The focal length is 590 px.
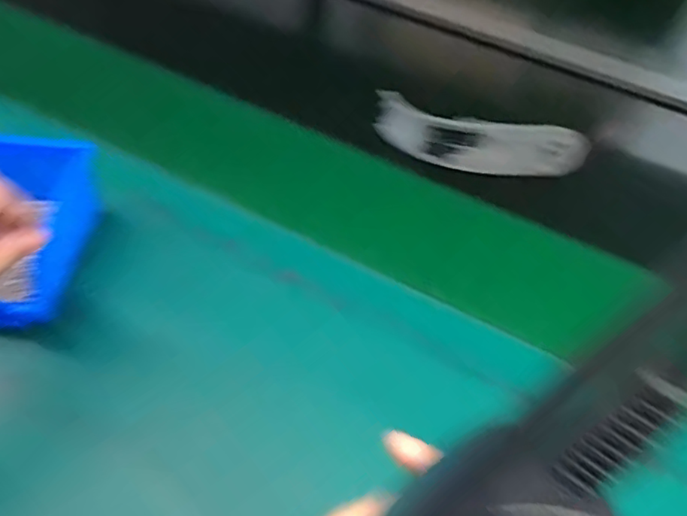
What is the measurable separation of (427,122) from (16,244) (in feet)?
1.244

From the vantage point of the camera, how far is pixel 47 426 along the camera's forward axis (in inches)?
18.05

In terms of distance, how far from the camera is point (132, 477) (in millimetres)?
495

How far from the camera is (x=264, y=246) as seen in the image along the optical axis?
51.1 centimetres

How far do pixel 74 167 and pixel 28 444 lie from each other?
0.217 m

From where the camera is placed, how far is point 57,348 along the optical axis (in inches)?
17.33

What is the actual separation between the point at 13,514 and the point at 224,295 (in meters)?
0.232

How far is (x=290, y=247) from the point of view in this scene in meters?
0.516

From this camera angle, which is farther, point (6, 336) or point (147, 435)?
point (147, 435)

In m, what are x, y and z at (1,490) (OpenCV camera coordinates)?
(-0.261, 0.177, 0.452)

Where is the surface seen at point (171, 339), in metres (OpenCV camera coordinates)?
(-0.139, 0.066, 0.477)

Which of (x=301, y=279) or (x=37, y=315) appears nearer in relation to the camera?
(x=37, y=315)

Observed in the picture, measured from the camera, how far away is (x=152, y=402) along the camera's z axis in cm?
49.0

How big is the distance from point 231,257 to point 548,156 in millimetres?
319

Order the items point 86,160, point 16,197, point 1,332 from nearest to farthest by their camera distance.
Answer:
1. point 16,197
2. point 1,332
3. point 86,160

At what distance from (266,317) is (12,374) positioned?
0.637 ft

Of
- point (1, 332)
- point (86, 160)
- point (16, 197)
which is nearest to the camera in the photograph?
point (16, 197)

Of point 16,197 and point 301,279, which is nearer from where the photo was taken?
point 16,197

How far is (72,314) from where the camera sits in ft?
1.484

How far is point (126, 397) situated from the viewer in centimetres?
47.8

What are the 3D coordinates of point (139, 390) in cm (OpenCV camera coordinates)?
(-16.6, 10.8, 48.1)

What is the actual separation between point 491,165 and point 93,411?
1.385 feet

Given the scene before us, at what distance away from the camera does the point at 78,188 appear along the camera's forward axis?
1.565 feet
